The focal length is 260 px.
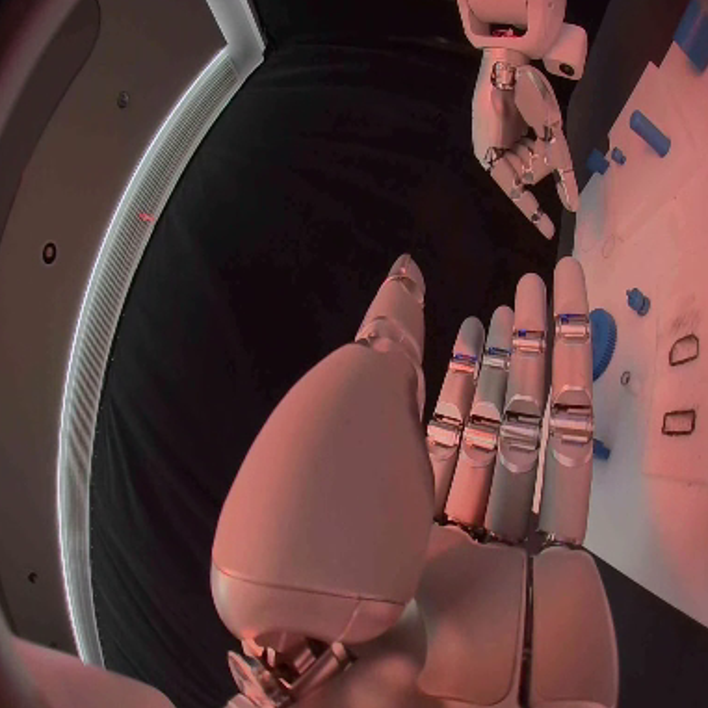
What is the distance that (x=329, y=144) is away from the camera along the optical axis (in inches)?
31.52

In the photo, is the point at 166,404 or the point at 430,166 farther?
the point at 166,404

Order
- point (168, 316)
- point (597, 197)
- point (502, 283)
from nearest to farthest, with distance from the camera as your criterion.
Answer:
point (597, 197), point (502, 283), point (168, 316)

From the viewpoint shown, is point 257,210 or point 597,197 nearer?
point 597,197

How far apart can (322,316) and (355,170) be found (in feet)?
1.330

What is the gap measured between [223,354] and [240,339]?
0.289 ft

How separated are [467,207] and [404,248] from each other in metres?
0.220

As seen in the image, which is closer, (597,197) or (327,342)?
(597,197)

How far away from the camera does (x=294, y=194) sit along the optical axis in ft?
2.664

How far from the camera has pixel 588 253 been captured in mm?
224

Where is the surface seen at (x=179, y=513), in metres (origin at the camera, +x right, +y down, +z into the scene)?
(-0.724, 0.491, 0.814)

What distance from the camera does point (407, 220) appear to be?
0.683 metres

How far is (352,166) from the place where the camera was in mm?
758

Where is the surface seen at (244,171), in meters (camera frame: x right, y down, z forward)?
(-0.485, -0.621, 0.944)

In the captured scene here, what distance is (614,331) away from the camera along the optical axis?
0.147m

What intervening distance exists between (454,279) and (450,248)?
7.7 cm

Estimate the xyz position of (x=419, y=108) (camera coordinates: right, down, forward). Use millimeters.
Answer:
(205, -715, 736)

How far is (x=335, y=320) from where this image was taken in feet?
2.301

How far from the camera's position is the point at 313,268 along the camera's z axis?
745 mm

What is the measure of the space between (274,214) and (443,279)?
0.601 m

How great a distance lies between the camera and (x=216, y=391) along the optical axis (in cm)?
82.8

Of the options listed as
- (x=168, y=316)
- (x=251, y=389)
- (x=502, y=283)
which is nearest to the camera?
(x=502, y=283)

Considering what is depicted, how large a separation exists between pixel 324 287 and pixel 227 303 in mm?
393
